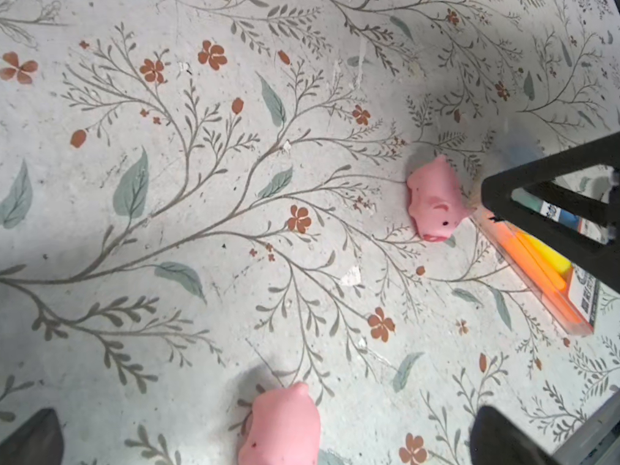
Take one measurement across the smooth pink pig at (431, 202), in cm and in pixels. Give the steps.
Real span ≈ 3.3 cm
Edges: (409, 212), (460, 190)
Apparent span = √((460 − 409)² + (212 − 190)²) = 56 px
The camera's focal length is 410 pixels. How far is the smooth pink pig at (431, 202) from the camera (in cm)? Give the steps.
Distance from the camera = focal length × real span / apparent span = 410 × 3.3 / 56 = 24.2 cm
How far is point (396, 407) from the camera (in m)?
0.225
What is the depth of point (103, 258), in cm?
17.2
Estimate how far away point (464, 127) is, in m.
0.323
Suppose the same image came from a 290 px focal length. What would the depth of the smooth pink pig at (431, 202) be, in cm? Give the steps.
Distance from the camera = focal length × real span / apparent span = 290 × 3.3 / 56 = 17.1 cm
